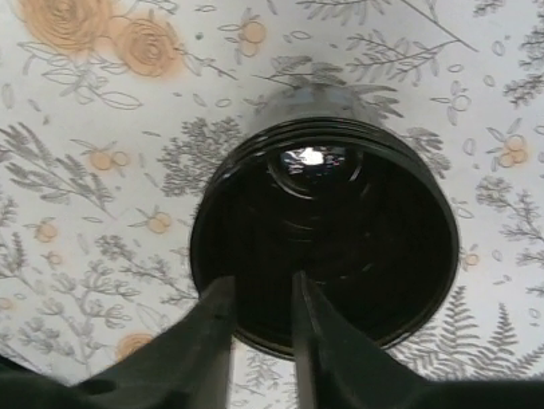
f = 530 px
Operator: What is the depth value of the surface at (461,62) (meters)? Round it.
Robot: around 0.25 m
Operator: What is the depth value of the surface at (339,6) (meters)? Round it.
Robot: around 0.24 m
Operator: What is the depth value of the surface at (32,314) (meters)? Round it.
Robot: around 0.34 m
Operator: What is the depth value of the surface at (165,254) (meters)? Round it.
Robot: around 0.31 m
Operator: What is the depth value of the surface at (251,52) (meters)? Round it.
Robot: around 0.25 m
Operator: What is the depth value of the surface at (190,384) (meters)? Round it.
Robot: around 0.08 m
